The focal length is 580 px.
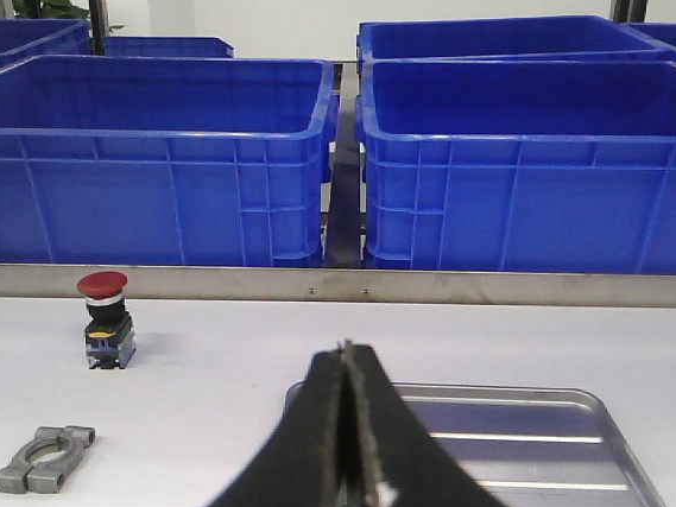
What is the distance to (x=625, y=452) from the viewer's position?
0.391m

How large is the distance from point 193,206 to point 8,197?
0.597 ft

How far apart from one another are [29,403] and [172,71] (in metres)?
0.511

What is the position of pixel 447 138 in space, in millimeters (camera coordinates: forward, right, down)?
(530, 99, -105)

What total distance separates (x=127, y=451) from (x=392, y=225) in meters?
0.312

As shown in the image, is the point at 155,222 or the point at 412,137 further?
the point at 155,222

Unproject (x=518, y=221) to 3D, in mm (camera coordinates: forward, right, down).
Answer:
(575, 177, -32)

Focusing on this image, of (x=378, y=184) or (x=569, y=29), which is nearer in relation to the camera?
(x=378, y=184)

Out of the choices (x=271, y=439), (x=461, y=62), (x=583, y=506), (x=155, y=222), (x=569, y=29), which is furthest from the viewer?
(x=569, y=29)

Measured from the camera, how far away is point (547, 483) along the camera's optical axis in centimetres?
37.6

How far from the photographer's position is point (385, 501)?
0.221 feet

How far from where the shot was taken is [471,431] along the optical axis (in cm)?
41.9

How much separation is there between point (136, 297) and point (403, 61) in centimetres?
47.1

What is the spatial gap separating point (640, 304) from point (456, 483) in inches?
23.87

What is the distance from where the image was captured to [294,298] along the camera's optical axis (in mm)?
614

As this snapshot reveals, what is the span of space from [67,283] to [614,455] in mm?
526

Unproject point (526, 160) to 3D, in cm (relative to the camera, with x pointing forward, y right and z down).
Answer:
(54.0, 17.4, -8.6)

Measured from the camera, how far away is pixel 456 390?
454 millimetres

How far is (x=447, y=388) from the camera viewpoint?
0.454 m

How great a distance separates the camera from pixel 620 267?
0.597 meters

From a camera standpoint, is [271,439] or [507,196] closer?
[271,439]

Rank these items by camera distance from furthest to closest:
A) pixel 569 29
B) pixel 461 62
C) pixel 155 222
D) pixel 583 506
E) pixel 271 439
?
pixel 569 29, pixel 461 62, pixel 155 222, pixel 583 506, pixel 271 439

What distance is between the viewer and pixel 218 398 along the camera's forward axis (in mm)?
457
